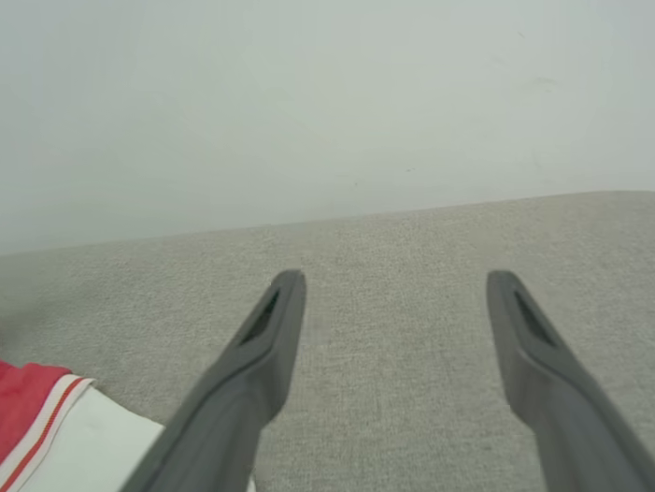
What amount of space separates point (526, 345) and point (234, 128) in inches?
20.17

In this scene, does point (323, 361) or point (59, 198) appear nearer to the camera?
point (323, 361)

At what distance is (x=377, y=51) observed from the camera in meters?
0.50

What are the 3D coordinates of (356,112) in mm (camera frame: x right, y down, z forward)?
(34, -153, 529)

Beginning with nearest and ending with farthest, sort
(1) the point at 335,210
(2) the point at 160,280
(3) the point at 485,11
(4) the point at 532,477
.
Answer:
(4) the point at 532,477, (2) the point at 160,280, (3) the point at 485,11, (1) the point at 335,210

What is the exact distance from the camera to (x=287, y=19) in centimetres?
49.0

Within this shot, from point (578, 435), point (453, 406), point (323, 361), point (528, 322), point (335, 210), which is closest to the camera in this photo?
point (578, 435)

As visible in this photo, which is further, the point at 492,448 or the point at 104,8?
the point at 104,8

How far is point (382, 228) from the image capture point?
379 mm

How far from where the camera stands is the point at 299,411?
0.717ft

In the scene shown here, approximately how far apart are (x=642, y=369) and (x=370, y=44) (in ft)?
1.36

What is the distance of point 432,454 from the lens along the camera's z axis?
18.9 centimetres

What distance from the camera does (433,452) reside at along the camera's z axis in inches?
7.46

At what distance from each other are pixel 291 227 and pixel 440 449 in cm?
25.8

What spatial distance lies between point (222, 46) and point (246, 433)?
50.5cm

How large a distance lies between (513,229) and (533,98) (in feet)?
0.81

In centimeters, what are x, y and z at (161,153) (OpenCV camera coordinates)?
(-19.3, -10.8, 56.7)

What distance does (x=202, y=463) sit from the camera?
65mm

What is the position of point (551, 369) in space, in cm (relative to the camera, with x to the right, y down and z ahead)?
(3.8, 2.1, 7.4)

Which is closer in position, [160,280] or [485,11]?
[160,280]

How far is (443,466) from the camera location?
184 mm

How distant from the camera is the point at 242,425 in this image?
0.07 metres

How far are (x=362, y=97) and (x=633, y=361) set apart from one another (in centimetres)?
40.1
